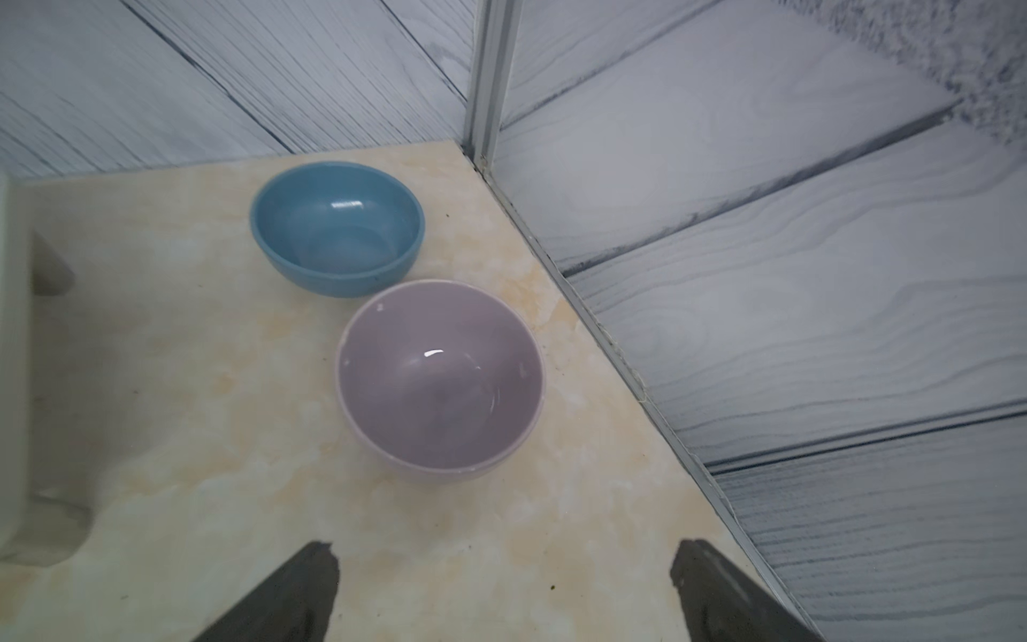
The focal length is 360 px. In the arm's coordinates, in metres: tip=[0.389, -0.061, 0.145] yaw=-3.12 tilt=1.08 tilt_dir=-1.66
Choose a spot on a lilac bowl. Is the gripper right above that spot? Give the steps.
Lilac bowl: pixel (440, 373)
Spot straight below the gripper: (458, 578)
Offset right in the image ≈ -0.025 m
Offset up in the image ≈ 0.109 m
Image right, in the arm's axes = (cos(yaw), sin(yaw)) = (cos(-3.12), sin(-3.12)) = (-1.000, -0.022)
Image up, in the arm's axes = (-sin(yaw), cos(yaw)) = (0.022, -1.000)
Move = offset right × image right + offset up × image up = -0.025 × (-1.000, -0.022) + 0.109 × (0.022, -1.000) = (0.027, -0.108) m
Target = tip + move = (0.389, -0.061) + (0.027, -0.108) = (0.416, -0.169) m
Distance to move = √(0.027² + (-0.108)²) = 0.111 m
Lined up (within 0.02 m)? 0.111 ≥ 0.02, so no
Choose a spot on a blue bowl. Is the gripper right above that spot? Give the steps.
Blue bowl: pixel (337, 219)
Spot straight below the gripper: (458, 578)
Offset right in the image ≈ -0.122 m
Offset up in the image ≈ 0.227 m
Image right, in the arm's axes = (cos(yaw), sin(yaw)) = (cos(-3.12), sin(-3.12)) = (-1.000, -0.022)
Image up, in the arm's axes = (-sin(yaw), cos(yaw)) = (0.022, -1.000)
Move = offset right × image right + offset up × image up = -0.122 × (-1.000, -0.022) + 0.227 × (0.022, -1.000) = (0.127, -0.224) m
Target = tip + move = (0.389, -0.061) + (0.127, -0.224) = (0.516, -0.285) m
Distance to move = √(0.127² + (-0.224)²) = 0.257 m
Lined up (within 0.02 m)? 0.257 ≥ 0.02, so no
